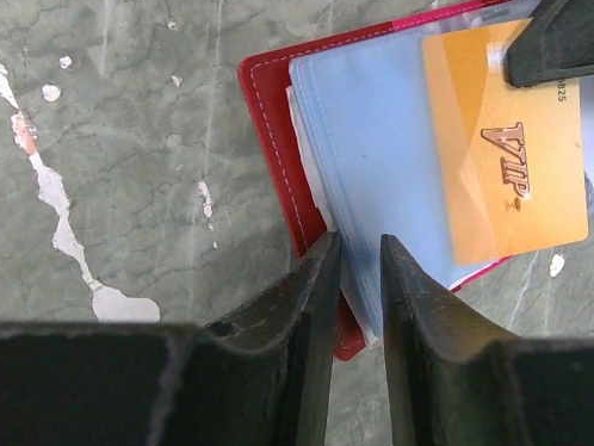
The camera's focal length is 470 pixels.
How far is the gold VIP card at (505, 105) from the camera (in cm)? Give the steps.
Physical span ≈ 8.3 cm
Opposite edges: (493, 26), (529, 251)
Span in the image = √((529 − 493)² + (251 − 26)²) = 228 px
Distance from the camera = focal length × physical span / span in the image = 470 × 8.3 / 228 = 17.1 cm
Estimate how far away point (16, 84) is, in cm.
11.5
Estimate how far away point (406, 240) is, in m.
0.161
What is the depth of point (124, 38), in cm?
12.5
